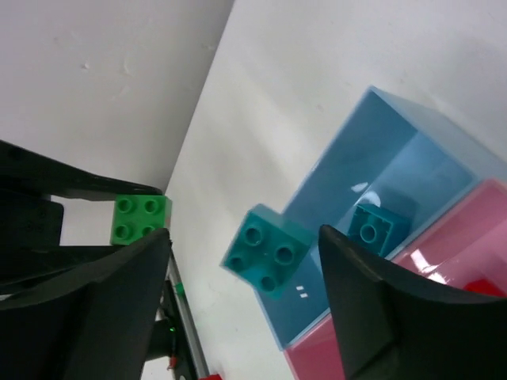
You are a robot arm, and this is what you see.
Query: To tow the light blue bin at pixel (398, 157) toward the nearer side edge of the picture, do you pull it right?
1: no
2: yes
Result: 2
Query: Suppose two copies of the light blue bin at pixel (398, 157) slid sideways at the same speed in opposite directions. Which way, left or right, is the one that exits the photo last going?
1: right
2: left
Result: 2
